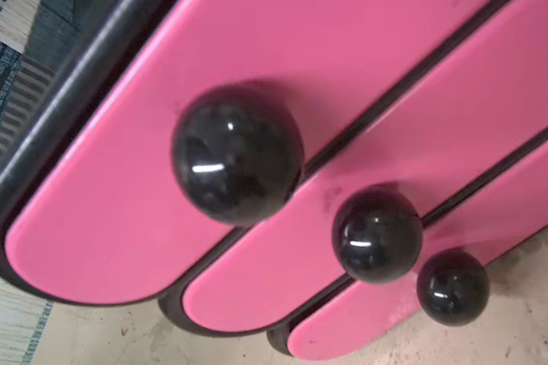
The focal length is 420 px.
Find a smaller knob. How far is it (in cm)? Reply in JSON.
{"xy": [454, 283], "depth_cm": 17.2}
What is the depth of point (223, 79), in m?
0.10
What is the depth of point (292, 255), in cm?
16.0
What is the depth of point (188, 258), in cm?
14.4
